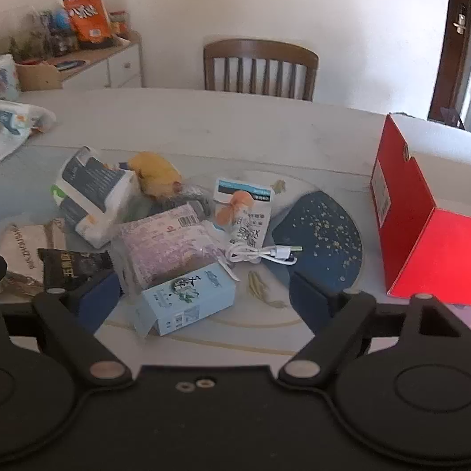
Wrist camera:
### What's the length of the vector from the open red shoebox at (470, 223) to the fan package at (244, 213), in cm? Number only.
22.8

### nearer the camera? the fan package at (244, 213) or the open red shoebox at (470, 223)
open red shoebox

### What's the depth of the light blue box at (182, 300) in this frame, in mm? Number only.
246

